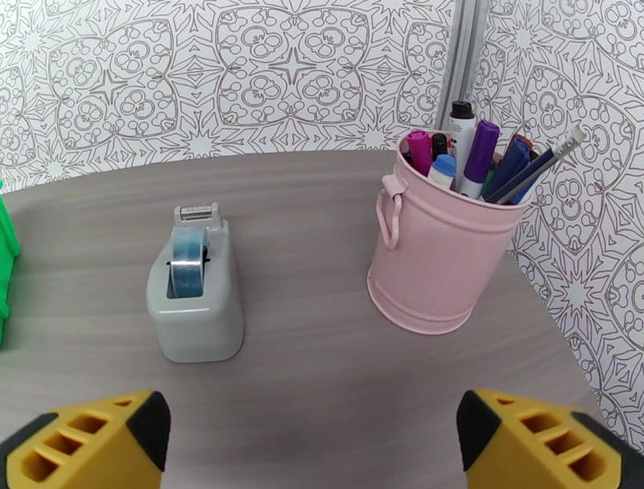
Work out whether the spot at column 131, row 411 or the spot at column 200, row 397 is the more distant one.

the spot at column 200, row 397

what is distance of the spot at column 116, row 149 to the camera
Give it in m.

approx. 0.390 metres

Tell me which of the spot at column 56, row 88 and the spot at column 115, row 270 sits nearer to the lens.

the spot at column 115, row 270

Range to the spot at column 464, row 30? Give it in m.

approx. 0.366 metres

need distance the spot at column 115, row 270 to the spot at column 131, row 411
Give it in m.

approx. 0.211 metres

